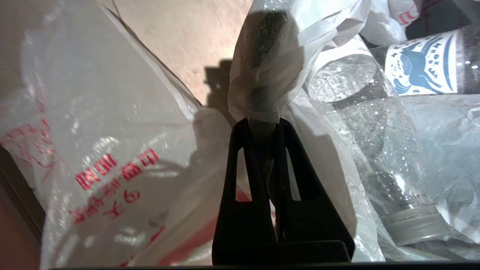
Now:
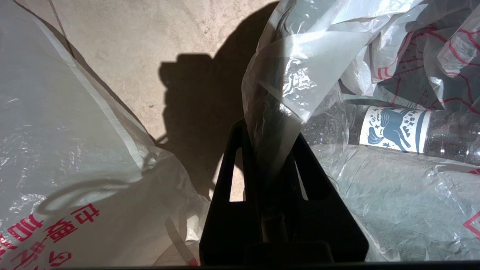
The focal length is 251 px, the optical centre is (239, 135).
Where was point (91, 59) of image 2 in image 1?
[142, 35]
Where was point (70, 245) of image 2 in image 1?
[139, 186]
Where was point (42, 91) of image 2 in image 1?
[108, 58]
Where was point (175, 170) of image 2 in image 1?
[220, 124]
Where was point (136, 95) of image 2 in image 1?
[182, 62]
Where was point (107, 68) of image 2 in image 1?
[156, 41]
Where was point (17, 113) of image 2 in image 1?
[92, 76]
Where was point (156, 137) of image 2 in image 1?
[201, 100]
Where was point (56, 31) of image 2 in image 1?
[113, 14]
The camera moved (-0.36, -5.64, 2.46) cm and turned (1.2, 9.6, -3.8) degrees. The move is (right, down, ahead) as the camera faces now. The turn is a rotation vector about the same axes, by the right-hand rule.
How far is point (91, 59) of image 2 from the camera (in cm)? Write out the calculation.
Same point in image 1: (142, 35)
Lens distortion: small
Corrected for the turn = (142, 35) rotated by (-1.2, -9.6, 3.8) degrees = (98, 25)
Disparity in y = 25 - 59 = -34 px
Pixels from centre = 25 - 135 = -110 px
Depth = (focal length · move down - pixels from centre · move ahead) / disparity = (251 · (-5.64) - (-110) · 2.46) / (-34) = (-1415.64 - (-270.6)) / (-34) = -1145.04 / (-34) = 33.7 cm
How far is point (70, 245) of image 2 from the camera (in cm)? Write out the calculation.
Same point in image 1: (139, 186)
Lens distortion: small
Corrected for the turn = (139, 186) rotated by (-1.2, -9.6, 3.8) degrees = (82, 187)
Disparity in y = 187 - 245 = -58 px
Pixels from centre = 187 - 135 = 52 px
Depth = (focal length · move down - pixels from centre · move ahead) / disparity = (251 · (-5.64) - 52 · 2.46) / (-58) = (-1415.64 - 127.92) / (-58) = -1543.56 / (-58) = 26.6 cm
